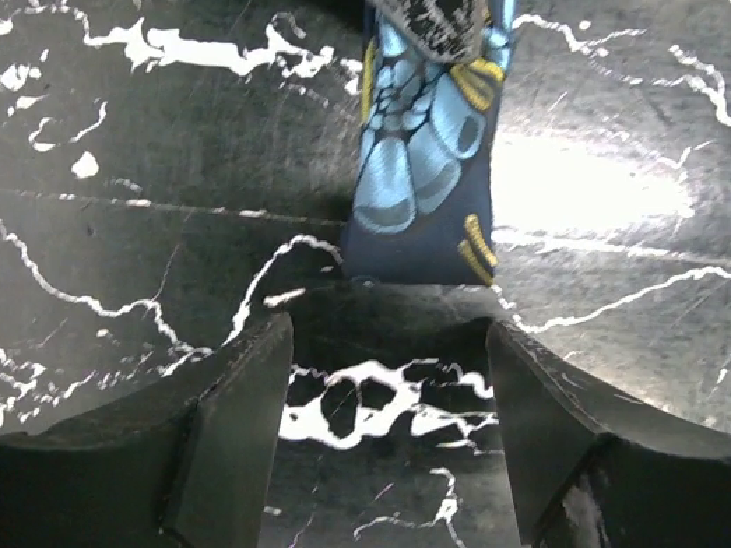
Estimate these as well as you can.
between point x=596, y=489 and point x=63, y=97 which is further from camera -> My answer is point x=63, y=97.
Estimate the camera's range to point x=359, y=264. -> The depth is 0.137 meters.
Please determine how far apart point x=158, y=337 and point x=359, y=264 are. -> My estimate is 0.063 meters.
